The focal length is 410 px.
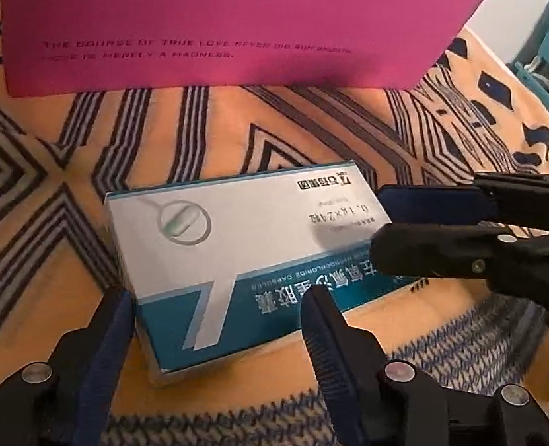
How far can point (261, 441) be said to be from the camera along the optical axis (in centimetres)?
12.3

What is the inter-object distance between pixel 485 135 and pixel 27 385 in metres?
0.356

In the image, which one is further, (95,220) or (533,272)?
(95,220)

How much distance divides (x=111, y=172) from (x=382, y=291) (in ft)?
0.390

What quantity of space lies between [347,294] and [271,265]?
3.1 cm

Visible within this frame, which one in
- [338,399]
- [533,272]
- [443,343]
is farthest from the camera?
[443,343]

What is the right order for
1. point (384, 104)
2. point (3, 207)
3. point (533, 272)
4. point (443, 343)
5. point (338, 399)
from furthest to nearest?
point (384, 104)
point (443, 343)
point (3, 207)
point (533, 272)
point (338, 399)

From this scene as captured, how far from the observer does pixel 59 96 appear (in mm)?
170

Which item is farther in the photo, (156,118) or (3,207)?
(156,118)

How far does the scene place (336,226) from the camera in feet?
0.534

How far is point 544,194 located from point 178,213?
0.558ft

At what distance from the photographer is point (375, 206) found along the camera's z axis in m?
0.179

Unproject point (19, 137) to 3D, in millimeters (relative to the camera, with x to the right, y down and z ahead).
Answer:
(-100, -33, 135)

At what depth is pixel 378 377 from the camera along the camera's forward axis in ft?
0.262

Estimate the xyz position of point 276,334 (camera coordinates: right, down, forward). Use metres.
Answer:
(0.001, 0.036, 0.128)

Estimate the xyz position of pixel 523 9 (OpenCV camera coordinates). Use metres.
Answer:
(0.559, -0.436, 0.672)

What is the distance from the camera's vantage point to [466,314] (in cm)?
19.4

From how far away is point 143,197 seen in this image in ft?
0.444

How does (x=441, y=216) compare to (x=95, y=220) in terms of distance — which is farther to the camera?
(x=441, y=216)

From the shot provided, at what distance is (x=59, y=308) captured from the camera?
12.3cm

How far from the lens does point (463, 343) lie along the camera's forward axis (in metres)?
0.181

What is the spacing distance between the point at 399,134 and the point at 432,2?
0.091 meters

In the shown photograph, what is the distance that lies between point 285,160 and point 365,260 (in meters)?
0.070
